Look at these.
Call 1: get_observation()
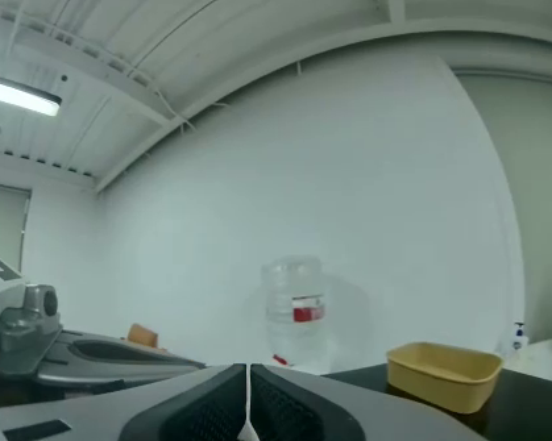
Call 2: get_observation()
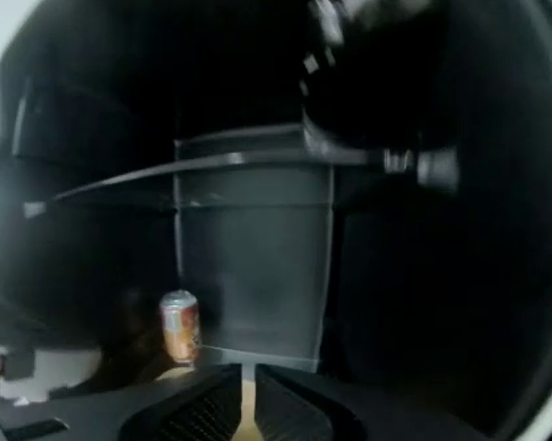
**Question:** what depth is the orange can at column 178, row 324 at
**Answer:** approx. 25cm

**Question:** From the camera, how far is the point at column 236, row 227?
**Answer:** approx. 34cm

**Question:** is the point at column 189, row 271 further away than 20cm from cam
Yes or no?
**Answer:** yes

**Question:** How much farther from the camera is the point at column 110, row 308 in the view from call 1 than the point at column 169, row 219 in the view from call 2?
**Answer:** 146cm

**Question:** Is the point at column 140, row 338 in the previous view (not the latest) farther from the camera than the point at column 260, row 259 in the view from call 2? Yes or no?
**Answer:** yes

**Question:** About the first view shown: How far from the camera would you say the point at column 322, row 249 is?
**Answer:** approx. 100cm

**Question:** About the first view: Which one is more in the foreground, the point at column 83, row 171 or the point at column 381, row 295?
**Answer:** the point at column 381, row 295

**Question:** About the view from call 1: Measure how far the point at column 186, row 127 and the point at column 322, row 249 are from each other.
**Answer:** approx. 169cm

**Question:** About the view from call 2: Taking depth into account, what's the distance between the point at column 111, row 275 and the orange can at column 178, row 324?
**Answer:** approx. 12cm

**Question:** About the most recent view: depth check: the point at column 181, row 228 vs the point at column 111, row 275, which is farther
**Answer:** the point at column 181, row 228

